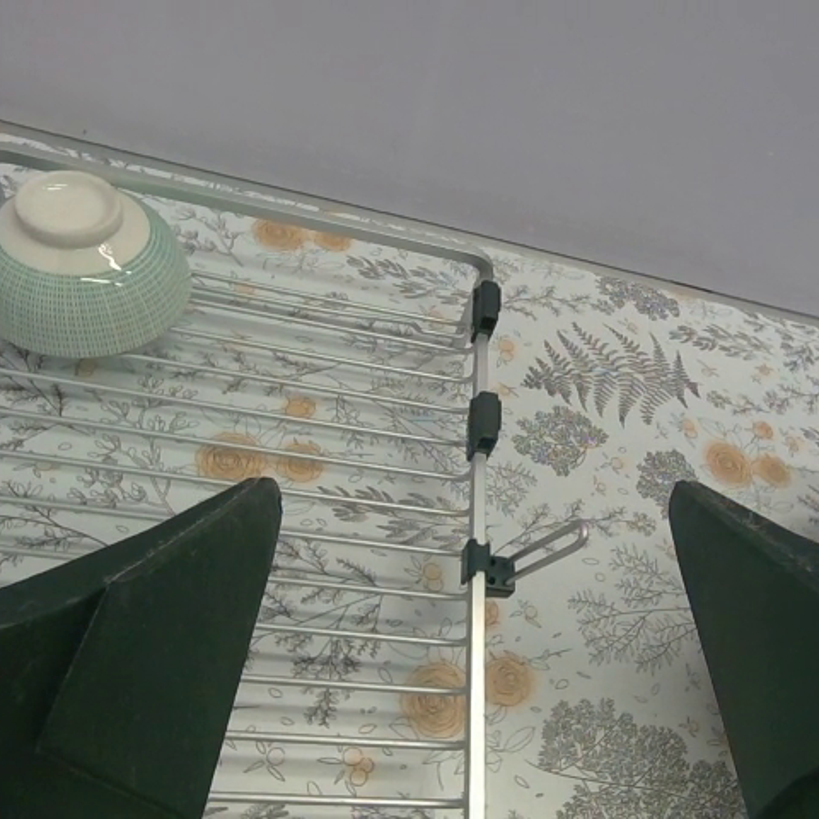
Projected onto the approach axis, the distance from the fingertips to the bowl at (81, 272) comes to 18.7 cm.
For alignment with the bowl at (81, 272), the direction of travel is left.
The forward distance from the fingertips along the tool axis to the dish rack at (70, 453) is 13.8 cm.
